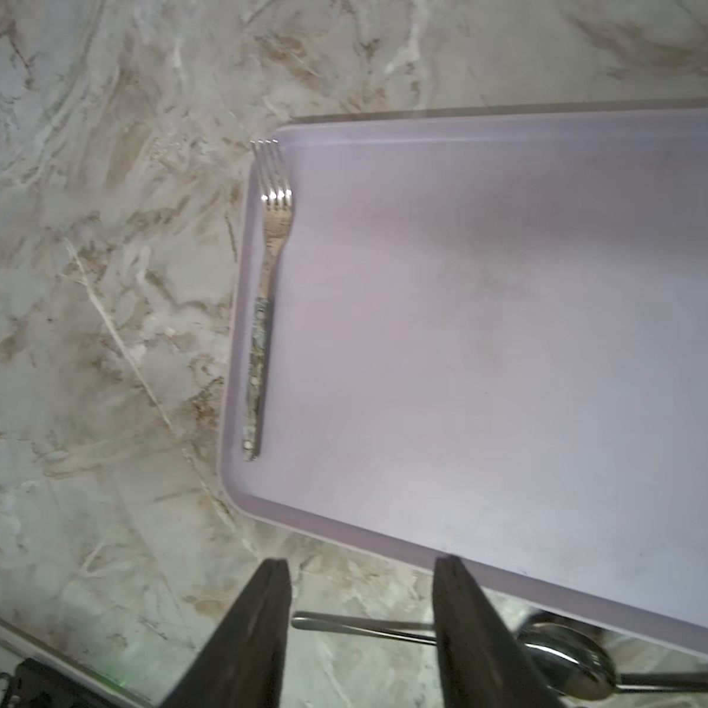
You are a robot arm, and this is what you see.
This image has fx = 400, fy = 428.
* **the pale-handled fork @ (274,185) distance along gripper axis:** 25.8 cm
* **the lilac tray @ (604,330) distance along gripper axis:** 15.4 cm
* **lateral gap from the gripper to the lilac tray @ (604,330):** 14.1 cm right
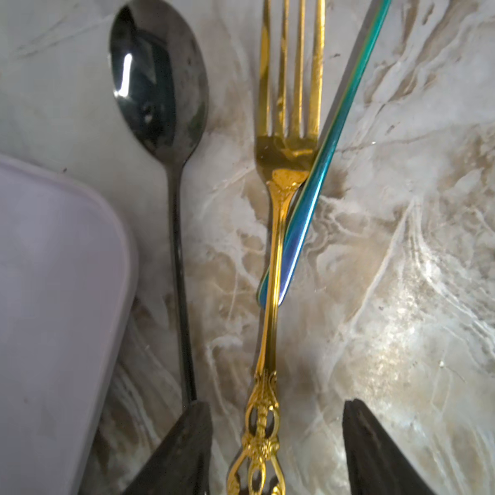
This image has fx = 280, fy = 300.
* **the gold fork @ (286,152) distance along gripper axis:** 5.9 cm
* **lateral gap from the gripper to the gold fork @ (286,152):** 0.2 cm right
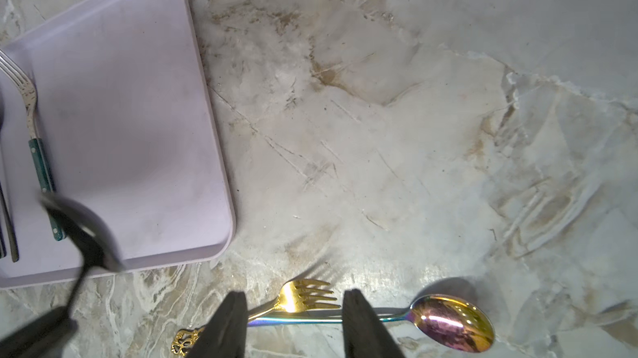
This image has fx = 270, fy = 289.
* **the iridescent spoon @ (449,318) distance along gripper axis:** 6.4 cm
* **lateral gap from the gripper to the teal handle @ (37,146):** 30.5 cm left
